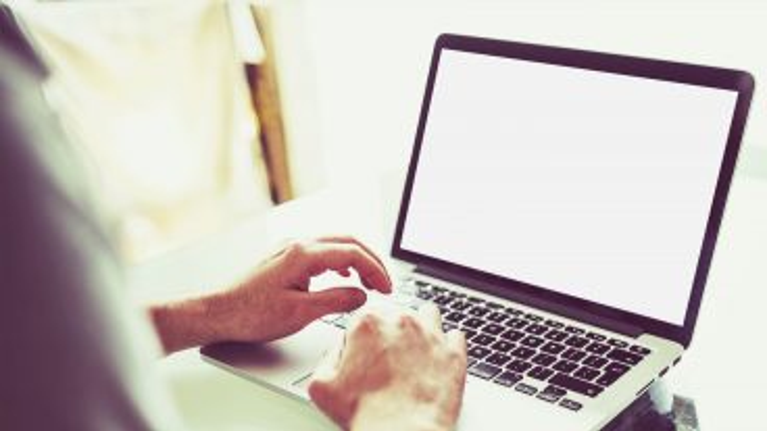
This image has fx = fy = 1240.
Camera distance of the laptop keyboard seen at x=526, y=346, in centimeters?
89.4 cm

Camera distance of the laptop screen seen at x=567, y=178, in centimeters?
96.1 cm

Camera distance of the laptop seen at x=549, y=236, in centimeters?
96.3 cm

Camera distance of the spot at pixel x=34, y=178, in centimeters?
54.6 cm

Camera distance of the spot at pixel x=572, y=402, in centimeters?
82.8 cm

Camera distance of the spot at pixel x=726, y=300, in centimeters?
101.3 cm

